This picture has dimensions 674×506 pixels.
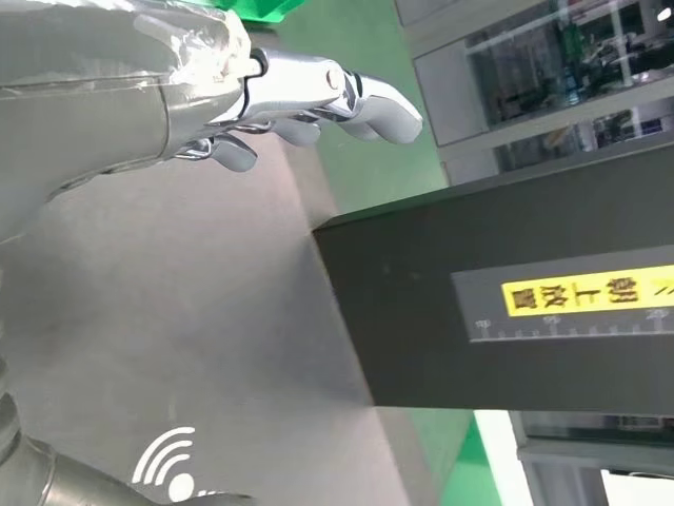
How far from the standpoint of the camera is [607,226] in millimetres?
225

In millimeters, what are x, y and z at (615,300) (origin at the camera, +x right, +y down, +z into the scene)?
(138, 24, 235)

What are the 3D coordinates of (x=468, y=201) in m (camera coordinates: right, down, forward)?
(0.071, -0.028, 0.255)

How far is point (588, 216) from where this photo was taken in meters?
0.23

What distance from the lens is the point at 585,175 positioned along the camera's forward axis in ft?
0.73

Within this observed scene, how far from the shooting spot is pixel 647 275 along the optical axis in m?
0.22

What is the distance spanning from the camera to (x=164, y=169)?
0.22 m

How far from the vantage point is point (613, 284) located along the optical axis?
0.23m

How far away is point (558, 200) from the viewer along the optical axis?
0.23 meters

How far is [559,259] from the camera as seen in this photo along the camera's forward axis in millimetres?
241

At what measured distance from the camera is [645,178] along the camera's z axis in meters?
0.21
